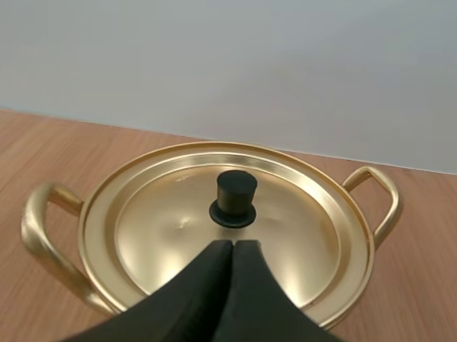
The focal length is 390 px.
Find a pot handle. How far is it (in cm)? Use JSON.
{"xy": [56, 264], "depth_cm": 17.2}
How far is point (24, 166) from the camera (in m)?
0.345
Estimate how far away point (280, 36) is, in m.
0.377
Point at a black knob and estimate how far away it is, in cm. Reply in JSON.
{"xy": [232, 210], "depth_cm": 22.2}
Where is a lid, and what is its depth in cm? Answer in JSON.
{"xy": [171, 202], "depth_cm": 23.8}
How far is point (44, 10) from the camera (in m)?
0.363
